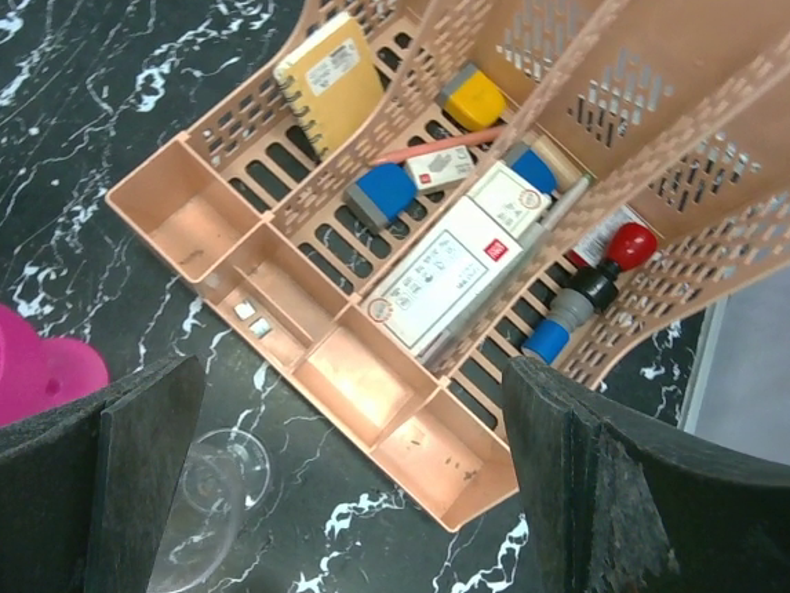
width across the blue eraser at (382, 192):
5.5 centimeters.
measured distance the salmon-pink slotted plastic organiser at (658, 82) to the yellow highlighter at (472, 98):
15.2 centimeters.
